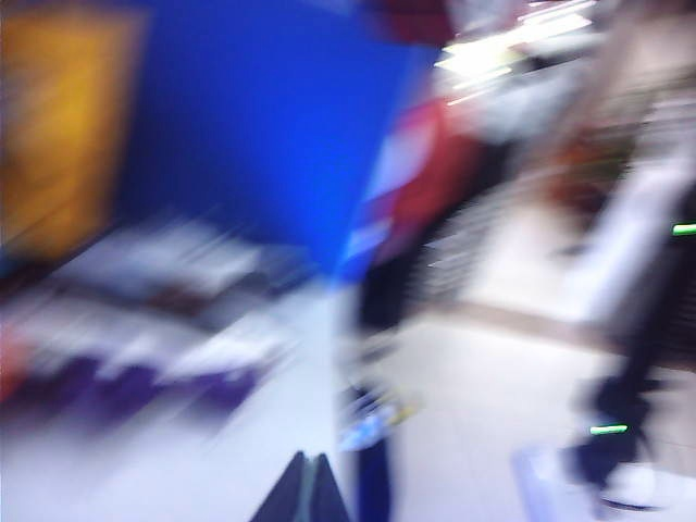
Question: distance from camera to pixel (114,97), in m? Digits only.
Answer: 0.738

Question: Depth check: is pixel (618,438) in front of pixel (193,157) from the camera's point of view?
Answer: yep

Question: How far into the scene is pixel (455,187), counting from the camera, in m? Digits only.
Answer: 1.367

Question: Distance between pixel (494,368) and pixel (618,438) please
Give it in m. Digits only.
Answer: 1.563

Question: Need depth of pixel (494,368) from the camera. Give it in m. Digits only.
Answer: 2.135

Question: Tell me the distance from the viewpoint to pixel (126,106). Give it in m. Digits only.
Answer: 0.745

